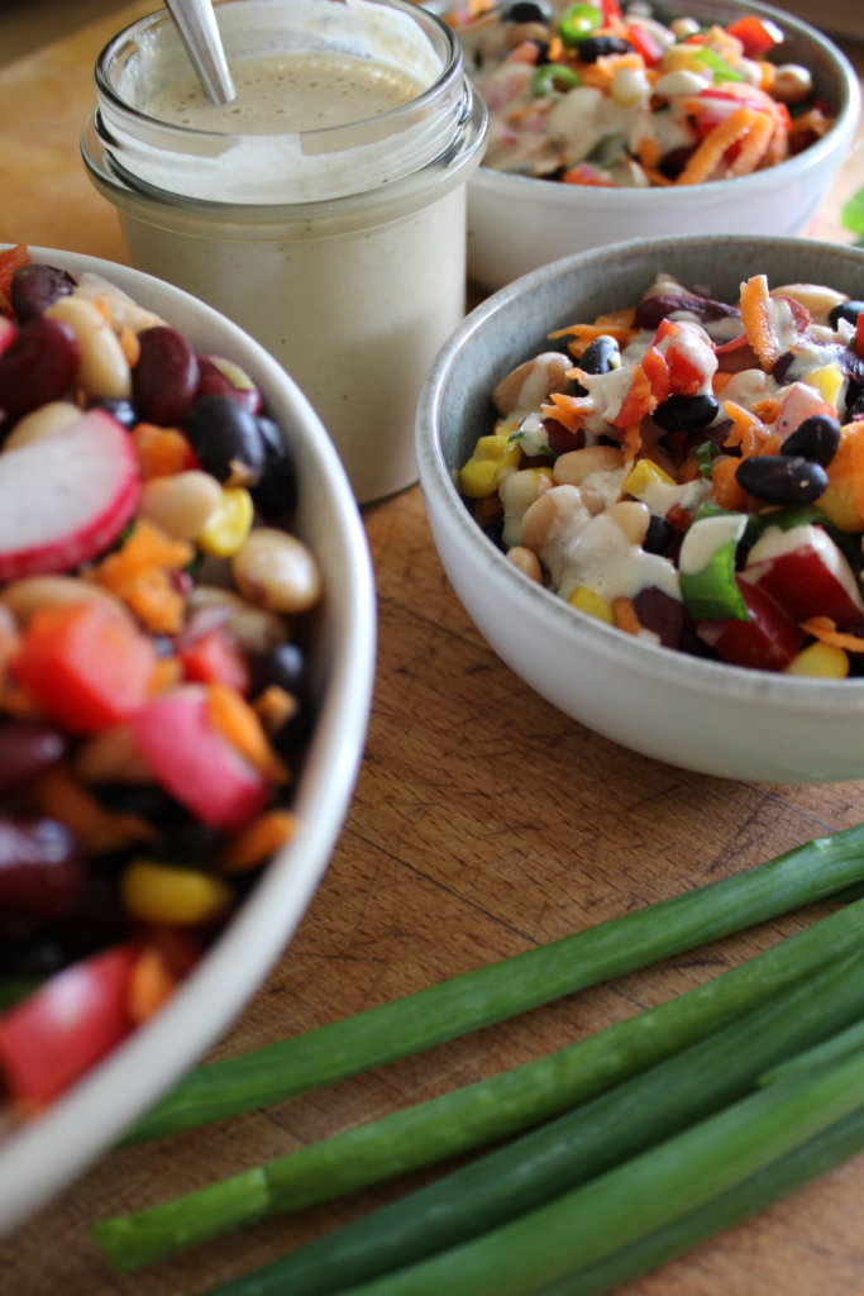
Would a 1 inch slot accommodate the diced red bell pepper seen at (86, 665) widthwise? yes
Need the closer of the black bean seen at (276, 475) and the shredded carrot seen at (86, 813) to the camera. the shredded carrot
What's the range from the camera to the corn kernel seen at (171, 894)? [inches] Round it. Write numbers in words. eight inches
Work out how far the sliced green onion seen at (712, 567) is from the camera's viewpoint. [inches] Round it. Write numbers in words. ten inches
